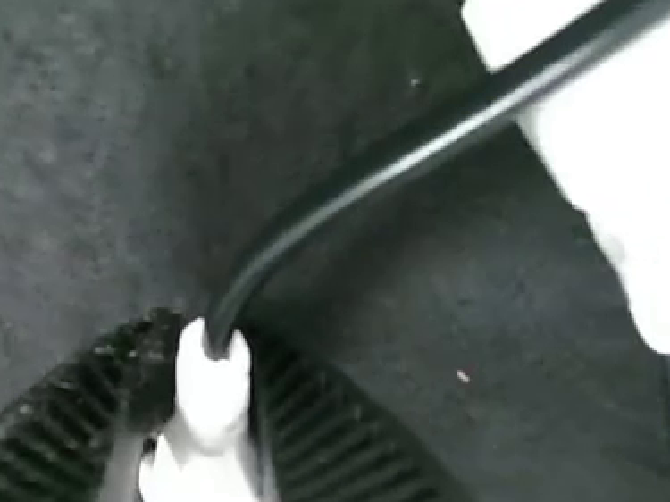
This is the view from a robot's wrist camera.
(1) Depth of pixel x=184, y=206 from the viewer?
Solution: 11.7 cm
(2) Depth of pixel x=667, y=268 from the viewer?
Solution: 11.2 cm
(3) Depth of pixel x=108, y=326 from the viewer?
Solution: 12.7 cm
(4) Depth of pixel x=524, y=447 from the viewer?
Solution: 14.6 cm
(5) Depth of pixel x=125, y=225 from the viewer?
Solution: 11.8 cm
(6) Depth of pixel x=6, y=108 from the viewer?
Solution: 10.8 cm
